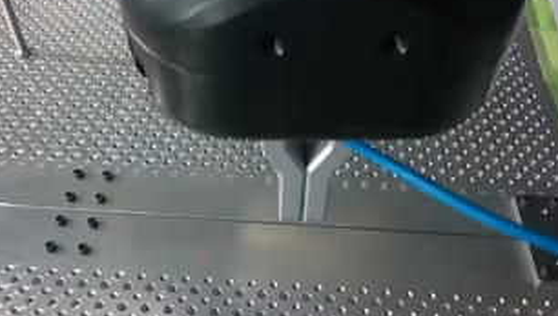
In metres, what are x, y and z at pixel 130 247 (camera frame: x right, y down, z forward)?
(-0.139, 0.084, 0.512)

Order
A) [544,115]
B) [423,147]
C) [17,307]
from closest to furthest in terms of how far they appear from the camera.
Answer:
[17,307] → [423,147] → [544,115]

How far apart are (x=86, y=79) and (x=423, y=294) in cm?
45.9

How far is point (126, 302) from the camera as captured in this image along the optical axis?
47.4 centimetres

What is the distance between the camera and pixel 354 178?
584 mm

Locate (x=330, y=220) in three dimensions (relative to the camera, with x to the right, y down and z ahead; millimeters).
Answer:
(51, 61, 545)

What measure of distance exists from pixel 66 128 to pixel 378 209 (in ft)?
1.154

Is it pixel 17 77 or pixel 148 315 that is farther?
pixel 17 77

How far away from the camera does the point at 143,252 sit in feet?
1.669

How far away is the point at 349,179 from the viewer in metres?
0.581

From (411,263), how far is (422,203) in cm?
7.5

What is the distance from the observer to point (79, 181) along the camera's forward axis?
0.563 m

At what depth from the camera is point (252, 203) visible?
0.554m

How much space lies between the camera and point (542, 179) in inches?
23.28

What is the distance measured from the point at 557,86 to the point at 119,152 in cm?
52.9

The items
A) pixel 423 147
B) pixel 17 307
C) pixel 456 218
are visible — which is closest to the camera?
pixel 17 307

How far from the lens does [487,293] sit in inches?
19.59

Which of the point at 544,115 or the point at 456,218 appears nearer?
the point at 456,218

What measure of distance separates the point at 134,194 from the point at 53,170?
93 mm

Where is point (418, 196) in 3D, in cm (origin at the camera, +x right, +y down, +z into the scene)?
(14.2, 3.9, 57.0)

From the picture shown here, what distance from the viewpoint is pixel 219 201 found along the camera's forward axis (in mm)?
554

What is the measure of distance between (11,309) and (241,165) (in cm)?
25.7

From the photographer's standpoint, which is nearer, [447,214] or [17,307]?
[17,307]
